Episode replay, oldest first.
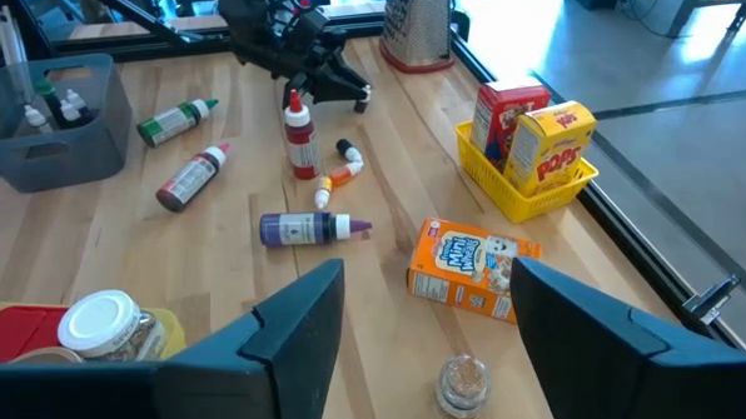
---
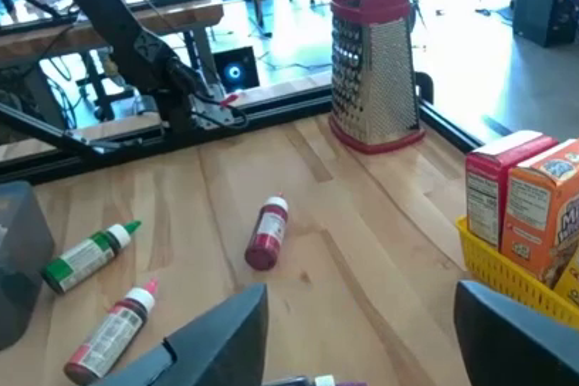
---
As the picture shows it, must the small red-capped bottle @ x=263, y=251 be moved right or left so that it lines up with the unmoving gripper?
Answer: Right
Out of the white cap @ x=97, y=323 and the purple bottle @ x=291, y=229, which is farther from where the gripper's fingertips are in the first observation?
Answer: The purple bottle
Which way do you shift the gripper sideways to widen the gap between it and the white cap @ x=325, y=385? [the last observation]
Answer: Right
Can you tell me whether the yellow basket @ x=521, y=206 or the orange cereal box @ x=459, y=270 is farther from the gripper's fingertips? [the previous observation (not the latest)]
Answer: The yellow basket
